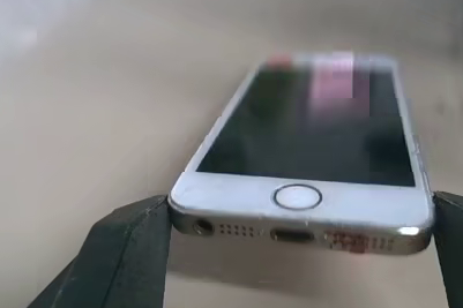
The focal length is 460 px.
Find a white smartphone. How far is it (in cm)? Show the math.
Position in the image: (308, 160)
Endpoints: (203, 141), (421, 158)
Apparent size = sqrt((421 - 203)^2 + (158 - 141)^2) = 219 px
True size ≈ 5.8 cm
Distance from the camera = focal length * true size / apparent size = 460 * 5.8 / 219 = 12.2 cm
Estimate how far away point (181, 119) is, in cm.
16.1
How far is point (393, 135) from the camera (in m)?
0.13
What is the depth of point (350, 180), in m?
0.11
